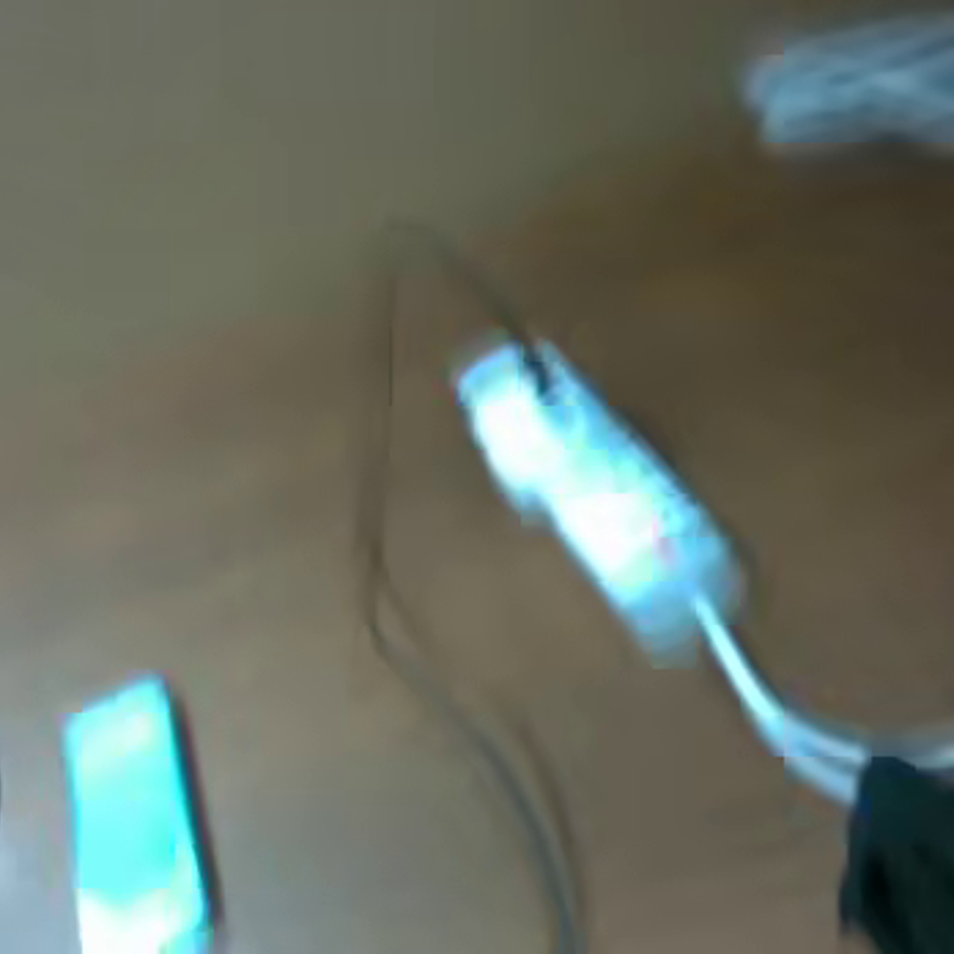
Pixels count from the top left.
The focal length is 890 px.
(1) Which gripper-frame move puts the fingers right at the phone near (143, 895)? No need to be exact. Write numbers in words.
Solution: Left fifteen centimetres / down thirty-three centimetres / forward twenty-five centimetres.
